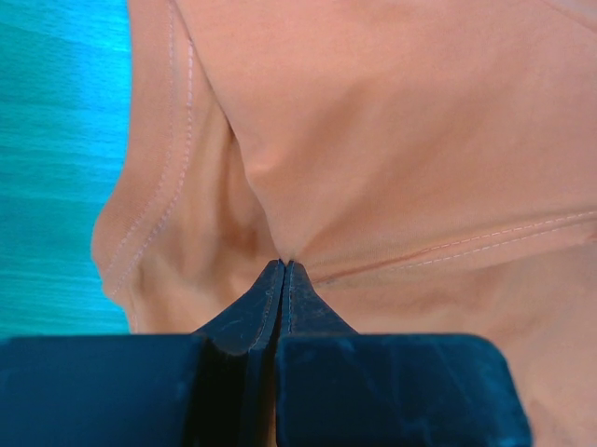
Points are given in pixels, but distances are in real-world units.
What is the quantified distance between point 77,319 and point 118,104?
4.43 inches

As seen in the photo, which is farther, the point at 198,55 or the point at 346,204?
the point at 346,204

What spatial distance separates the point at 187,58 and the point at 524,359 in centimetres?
25.0

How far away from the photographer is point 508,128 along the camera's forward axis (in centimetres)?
17.2

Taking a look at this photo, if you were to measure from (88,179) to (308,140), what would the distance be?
4.08 inches

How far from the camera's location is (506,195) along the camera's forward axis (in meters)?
0.177

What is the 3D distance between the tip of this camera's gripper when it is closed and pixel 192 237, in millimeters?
49

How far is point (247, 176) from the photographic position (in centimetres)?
16.2

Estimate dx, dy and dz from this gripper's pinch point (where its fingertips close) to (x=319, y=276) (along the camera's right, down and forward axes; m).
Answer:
(0.014, 0.006, 0.022)

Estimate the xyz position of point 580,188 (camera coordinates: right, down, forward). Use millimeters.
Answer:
(142, -20, 183)

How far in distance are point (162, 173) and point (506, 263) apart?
185 mm

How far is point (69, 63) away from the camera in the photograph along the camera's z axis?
0.503ft

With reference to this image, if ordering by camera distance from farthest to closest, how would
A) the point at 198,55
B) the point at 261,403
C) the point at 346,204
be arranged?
the point at 346,204 → the point at 198,55 → the point at 261,403

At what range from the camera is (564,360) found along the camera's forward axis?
22.7cm

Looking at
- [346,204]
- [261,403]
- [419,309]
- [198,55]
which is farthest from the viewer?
[419,309]

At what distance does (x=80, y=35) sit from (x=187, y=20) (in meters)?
0.048

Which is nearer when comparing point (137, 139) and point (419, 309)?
point (137, 139)

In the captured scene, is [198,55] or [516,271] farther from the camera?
[516,271]

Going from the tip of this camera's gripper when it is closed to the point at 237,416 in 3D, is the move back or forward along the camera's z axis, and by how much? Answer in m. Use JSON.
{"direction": "back", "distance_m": 0.093}

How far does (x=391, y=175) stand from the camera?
16.9 centimetres

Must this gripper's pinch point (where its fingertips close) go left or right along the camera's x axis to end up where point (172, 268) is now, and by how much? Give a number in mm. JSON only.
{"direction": "left", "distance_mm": 54}

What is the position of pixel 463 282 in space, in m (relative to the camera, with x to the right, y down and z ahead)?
(0.089, 0.030, 0.199)

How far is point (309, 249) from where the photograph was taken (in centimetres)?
16.4

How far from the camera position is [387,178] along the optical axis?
16.9 cm

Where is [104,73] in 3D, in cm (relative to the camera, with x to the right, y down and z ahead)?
(-8.5, -6.7, 15.5)

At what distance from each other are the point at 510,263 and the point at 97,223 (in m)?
0.213

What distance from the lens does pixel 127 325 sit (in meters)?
0.192
